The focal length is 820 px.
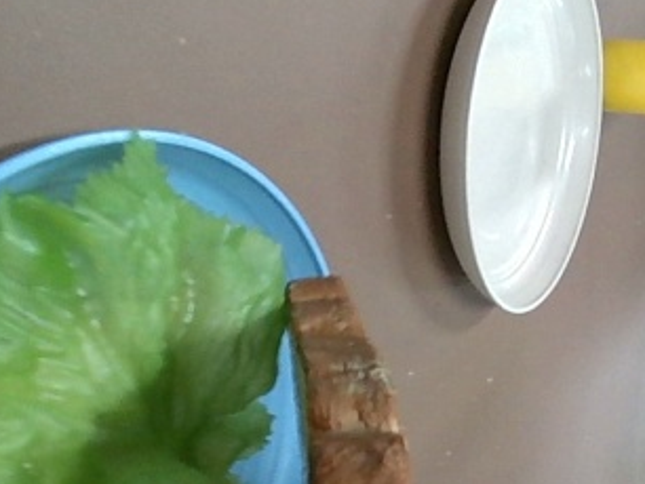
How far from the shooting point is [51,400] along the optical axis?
0.620 ft

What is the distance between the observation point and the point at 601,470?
0.83 metres

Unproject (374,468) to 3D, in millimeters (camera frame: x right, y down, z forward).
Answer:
(8, 36, 128)

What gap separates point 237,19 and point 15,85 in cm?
9.0

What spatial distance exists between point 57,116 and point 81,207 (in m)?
0.04

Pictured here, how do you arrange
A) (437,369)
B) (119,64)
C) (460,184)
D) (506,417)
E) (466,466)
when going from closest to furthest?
(119,64), (460,184), (437,369), (466,466), (506,417)

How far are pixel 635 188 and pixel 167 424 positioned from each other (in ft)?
2.21

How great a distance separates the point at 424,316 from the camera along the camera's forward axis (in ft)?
1.44

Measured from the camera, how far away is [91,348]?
19.9cm

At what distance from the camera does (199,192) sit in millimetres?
264

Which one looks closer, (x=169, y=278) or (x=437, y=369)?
(x=169, y=278)

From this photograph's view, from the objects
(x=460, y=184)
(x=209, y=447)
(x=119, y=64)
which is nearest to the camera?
(x=209, y=447)

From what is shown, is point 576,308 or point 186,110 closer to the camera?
point 186,110

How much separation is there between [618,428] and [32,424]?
81.1cm

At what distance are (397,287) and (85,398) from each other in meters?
0.23

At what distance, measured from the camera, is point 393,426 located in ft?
0.45

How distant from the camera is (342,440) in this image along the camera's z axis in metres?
0.13

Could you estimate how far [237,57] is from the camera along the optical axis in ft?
0.99

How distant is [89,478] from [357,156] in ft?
0.69

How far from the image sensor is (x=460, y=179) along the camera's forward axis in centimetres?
40.4

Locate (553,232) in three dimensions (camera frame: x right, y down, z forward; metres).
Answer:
(0.154, -0.006, 0.537)

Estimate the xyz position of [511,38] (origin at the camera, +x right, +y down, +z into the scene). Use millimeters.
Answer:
(106, -112, 462)

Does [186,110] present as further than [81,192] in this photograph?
Yes
